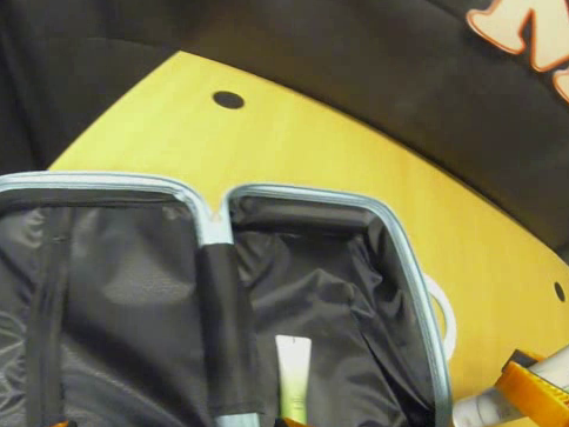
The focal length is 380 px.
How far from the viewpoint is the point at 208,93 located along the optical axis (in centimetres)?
60.6

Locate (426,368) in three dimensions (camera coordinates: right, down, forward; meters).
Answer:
(0.159, 0.170, 0.345)

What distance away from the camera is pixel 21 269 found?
0.255 m

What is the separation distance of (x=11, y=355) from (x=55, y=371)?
0.128ft

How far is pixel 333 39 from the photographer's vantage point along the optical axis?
0.585 metres

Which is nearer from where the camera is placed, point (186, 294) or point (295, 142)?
point (186, 294)

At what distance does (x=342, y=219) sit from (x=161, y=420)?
31.3 cm

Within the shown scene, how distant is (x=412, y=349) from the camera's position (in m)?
0.366

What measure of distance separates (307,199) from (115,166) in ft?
0.770

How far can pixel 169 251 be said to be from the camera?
0.318 metres

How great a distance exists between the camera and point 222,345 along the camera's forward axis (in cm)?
25.9

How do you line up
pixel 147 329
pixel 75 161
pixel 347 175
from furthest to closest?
1. pixel 347 175
2. pixel 75 161
3. pixel 147 329

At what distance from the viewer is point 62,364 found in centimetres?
21.5

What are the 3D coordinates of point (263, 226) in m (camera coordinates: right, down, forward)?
(-0.022, 0.016, 0.411)

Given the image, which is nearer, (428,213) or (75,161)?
(75,161)

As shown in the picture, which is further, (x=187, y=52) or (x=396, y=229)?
(x=187, y=52)

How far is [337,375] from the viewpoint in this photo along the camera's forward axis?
350 mm

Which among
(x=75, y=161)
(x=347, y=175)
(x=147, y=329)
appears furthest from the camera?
(x=347, y=175)

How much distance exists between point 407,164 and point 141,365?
2.035 ft

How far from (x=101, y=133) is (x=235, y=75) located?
0.320 metres

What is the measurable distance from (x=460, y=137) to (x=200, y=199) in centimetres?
54.7

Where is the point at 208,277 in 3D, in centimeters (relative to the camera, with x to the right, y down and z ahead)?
(-6.1, 5.9, 29.8)

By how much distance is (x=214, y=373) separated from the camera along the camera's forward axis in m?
0.249
